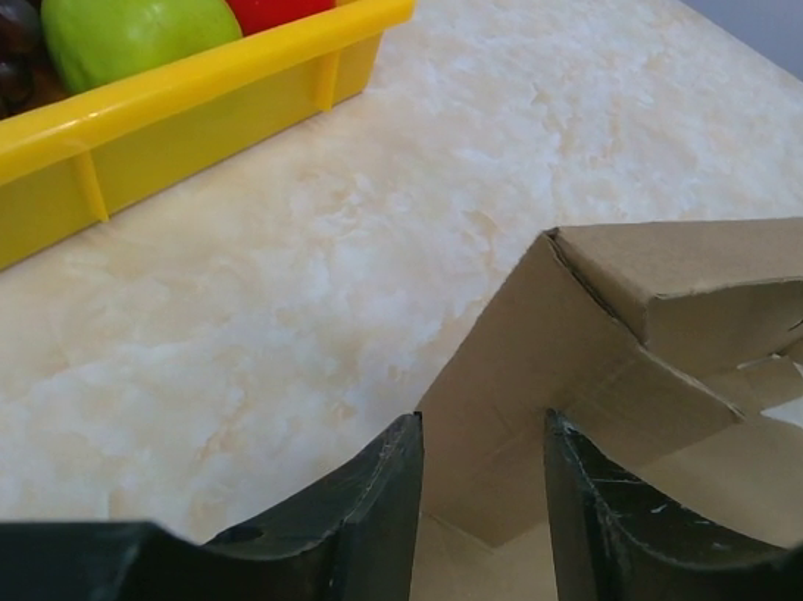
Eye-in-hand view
To back off from the green apple, should the gripper head left or right in the camera's view?
A) left B) right
B) right
Someone who gets it wrong says the green apple is on which side of the gripper in the camera view, left or right?
A) right B) left
A) right
